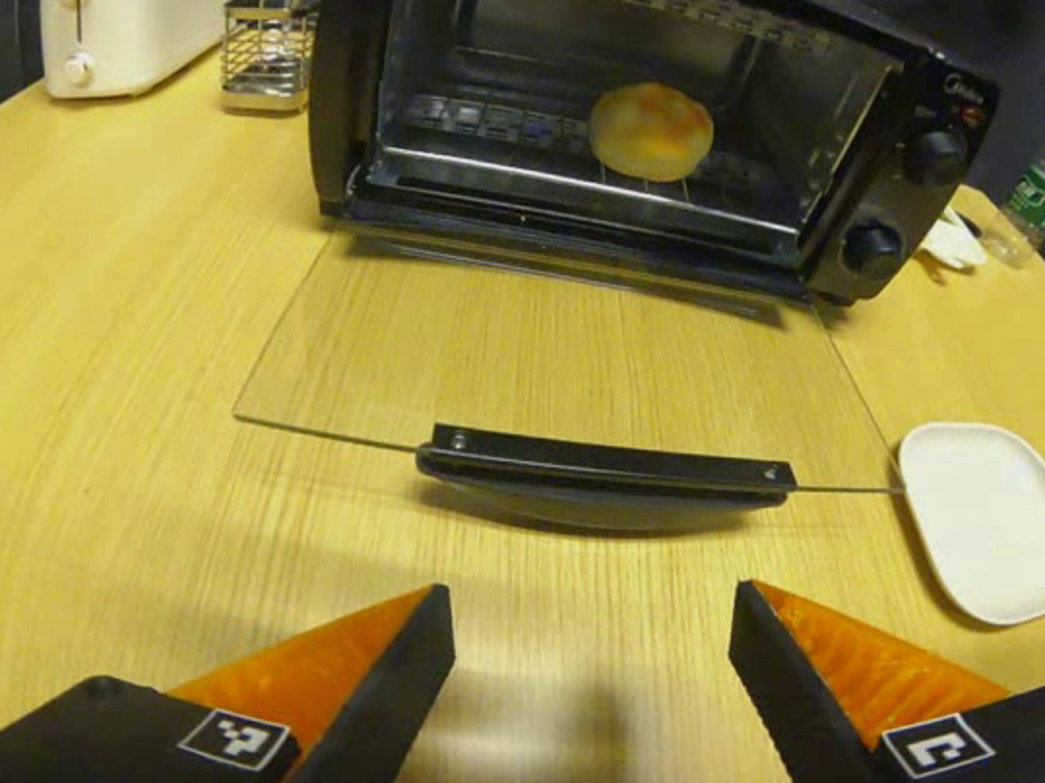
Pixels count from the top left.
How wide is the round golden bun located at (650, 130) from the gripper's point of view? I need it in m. 0.065 m
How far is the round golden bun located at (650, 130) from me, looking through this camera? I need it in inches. 11.5 in
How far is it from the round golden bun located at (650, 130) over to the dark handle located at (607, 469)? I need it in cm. 19.1 cm
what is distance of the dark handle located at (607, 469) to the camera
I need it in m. 0.197 m
